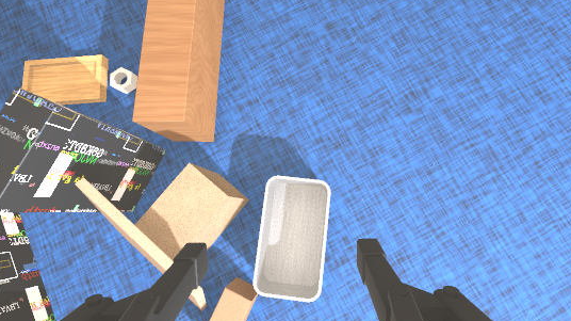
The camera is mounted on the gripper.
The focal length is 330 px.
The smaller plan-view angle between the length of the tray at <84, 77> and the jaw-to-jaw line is 2 deg.
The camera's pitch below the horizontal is 80 deg.
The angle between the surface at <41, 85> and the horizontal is 0 deg.
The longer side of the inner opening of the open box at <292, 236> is 5.2 inches.
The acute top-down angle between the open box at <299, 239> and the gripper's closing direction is 82 deg.
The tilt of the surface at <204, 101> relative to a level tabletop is 90 deg.
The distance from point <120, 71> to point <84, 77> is 2.5 inches.
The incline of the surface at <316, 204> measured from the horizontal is 0 deg.
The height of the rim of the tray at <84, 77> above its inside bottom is 0.3 inches.
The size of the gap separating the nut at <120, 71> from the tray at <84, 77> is 0.6 inches.
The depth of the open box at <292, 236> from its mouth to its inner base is 2.5 inches.
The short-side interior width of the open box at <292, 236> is 2.9 inches.
